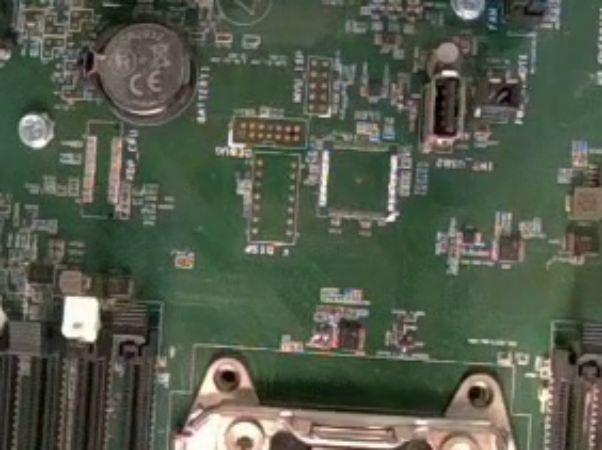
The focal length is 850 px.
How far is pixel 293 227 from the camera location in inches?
7.42

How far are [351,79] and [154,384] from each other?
8.1 cm

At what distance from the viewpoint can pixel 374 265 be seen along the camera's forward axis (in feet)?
0.62

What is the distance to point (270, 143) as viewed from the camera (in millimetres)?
190

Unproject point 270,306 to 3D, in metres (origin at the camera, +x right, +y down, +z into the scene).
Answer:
(-0.007, 0.018, 0.187)

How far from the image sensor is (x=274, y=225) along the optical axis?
0.618ft

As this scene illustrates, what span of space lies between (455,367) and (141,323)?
69 millimetres

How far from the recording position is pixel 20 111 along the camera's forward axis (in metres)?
0.19

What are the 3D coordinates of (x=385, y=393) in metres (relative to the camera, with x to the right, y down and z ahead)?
(0.019, 0.037, 0.186)

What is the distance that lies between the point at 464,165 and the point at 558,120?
0.02 metres

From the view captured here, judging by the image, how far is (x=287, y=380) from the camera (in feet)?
0.61

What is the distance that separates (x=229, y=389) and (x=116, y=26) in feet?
0.27

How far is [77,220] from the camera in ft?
0.62

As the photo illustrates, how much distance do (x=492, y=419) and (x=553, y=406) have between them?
0.046 ft

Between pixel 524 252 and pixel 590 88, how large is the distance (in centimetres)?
4.0

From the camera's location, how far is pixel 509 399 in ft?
0.61

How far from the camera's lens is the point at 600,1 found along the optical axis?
0.19m

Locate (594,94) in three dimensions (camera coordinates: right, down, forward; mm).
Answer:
(66, -29, 191)
